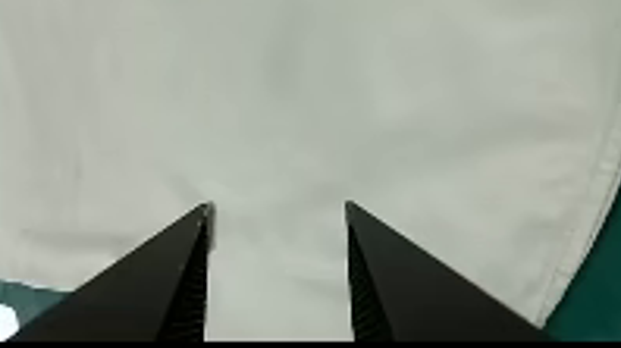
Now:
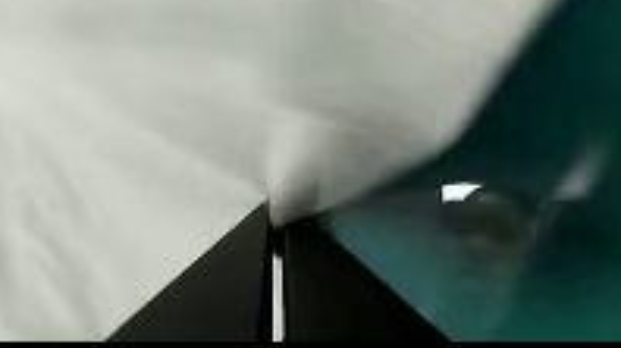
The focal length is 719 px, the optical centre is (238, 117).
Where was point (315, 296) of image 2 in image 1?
on the gripper
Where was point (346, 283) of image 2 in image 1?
on the gripper
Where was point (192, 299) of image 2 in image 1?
on the gripper
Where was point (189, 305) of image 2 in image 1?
on the gripper
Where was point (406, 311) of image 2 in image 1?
on the gripper
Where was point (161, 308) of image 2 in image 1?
on the gripper
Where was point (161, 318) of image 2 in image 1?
on the gripper
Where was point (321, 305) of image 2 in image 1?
on the gripper
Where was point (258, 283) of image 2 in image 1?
on the gripper
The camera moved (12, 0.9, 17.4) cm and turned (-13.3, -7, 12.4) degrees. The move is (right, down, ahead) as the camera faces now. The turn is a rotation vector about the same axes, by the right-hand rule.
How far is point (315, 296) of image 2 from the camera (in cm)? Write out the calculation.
Same point in image 1: it moves with the camera, so can't triangulate
Estimated depth ≈ 12.0 cm
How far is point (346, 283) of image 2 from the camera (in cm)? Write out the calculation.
Same point in image 1: it moves with the camera, so can't triangulate
Estimated depth ≈ 12.4 cm
